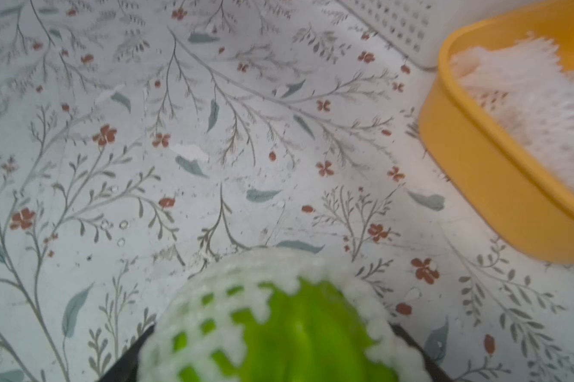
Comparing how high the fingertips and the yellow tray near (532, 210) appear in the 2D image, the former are lower.
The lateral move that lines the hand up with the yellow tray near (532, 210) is 5.6 inches to the right.
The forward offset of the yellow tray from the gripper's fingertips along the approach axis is 3.0 inches.
